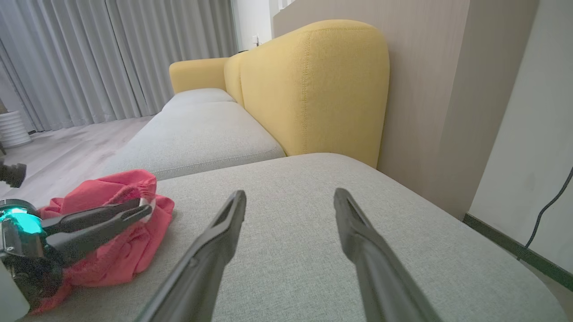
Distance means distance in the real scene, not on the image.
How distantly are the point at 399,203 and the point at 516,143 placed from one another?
54.1 cm

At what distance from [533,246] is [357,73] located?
0.713 m

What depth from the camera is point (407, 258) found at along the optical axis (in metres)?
0.251

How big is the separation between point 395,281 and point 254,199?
0.309m

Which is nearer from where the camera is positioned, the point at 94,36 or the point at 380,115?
the point at 380,115

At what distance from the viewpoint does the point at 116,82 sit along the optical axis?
2928mm

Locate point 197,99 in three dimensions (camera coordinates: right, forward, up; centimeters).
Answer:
(-71.9, 175.6, 64.1)

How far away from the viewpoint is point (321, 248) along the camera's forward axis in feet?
0.869

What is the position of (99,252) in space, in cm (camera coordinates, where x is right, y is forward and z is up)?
(-17.7, 20.2, -7.0)

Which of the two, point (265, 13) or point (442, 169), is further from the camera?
point (265, 13)

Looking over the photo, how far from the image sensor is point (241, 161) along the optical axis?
66.9 centimetres

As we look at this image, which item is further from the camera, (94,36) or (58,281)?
(94,36)

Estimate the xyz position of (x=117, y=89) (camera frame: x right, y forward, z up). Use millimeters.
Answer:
(-2337, 2958, 1230)

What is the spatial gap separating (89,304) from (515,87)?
0.959 meters

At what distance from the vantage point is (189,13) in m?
2.895

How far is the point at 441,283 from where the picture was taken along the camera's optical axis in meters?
0.226

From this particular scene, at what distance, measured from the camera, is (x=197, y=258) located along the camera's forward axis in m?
0.070

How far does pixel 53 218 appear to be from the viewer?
19.6 centimetres

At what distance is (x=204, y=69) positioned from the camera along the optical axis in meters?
2.494

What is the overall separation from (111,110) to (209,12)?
76.27 inches

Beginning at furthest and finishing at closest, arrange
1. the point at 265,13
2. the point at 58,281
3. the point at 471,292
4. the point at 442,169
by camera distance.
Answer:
the point at 265,13 → the point at 442,169 → the point at 471,292 → the point at 58,281

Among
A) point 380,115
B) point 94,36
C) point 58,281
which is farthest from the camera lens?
point 94,36

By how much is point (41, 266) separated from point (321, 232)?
268 millimetres
